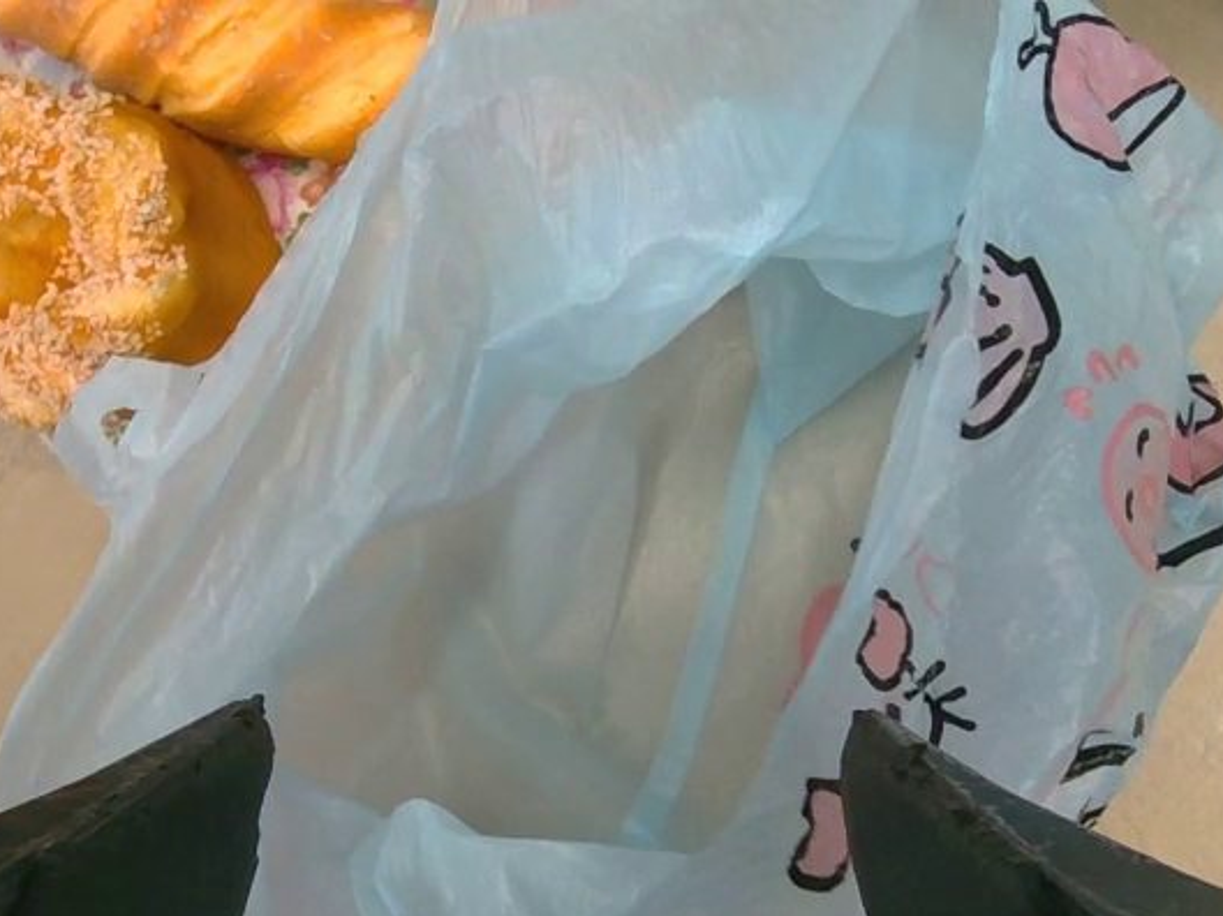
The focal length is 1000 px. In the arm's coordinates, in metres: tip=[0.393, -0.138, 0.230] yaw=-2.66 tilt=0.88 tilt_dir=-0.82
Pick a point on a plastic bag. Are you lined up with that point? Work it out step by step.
Plastic bag: at (569, 507)
Spot straight below the gripper: (764, 631)
Error right in the image ≈ -0.073 m
Error up in the image ≈ 0.045 m
Image right, in the arm's axes = (cos(yaw), sin(yaw)) = (cos(-2.66), sin(-2.66)) = (-0.886, -0.463)
Image up, in the arm's axes = (-sin(yaw), cos(yaw)) = (0.463, -0.886)
Move = error right * image right + error up * image up = -0.073 * (-0.886, -0.463) + 0.045 * (0.463, -0.886) = (0.086, -0.006) m
Goal = tip + move = (0.393, -0.138) + (0.086, -0.006) = (0.479, -0.144) m
Distance to move = sqrt(0.086^2 + (-0.006)^2) = 0.086 m
Lined up (within 0.02 m)? 0.086 >= 0.02, so no
